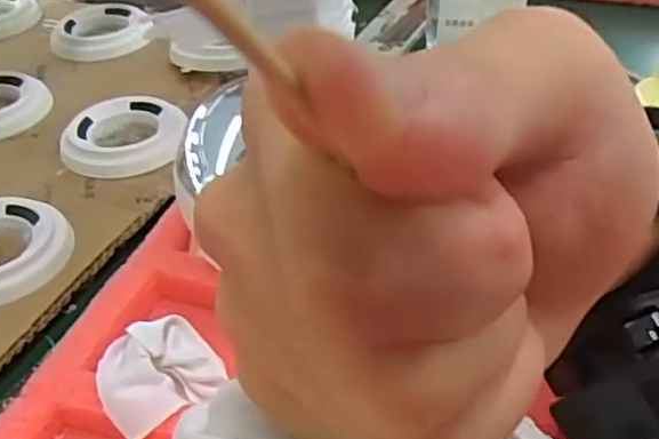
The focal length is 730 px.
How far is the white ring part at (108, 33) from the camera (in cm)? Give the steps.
Edges: (50, 36), (153, 36)
True size ≈ 7.1 cm
Size in the image = 153 - 50 = 103 px
Depth = focal length × true size / size in the image = 730 × 7.1 / 103 = 50.3 cm
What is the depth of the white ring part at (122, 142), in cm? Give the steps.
Edges: (59, 143), (183, 132)
True size ≈ 6.9 cm
Size in the image = √((183 - 59)² + (143 - 132)²) = 124 px
Depth = focal length × true size / size in the image = 730 × 6.9 / 124 = 40.6 cm
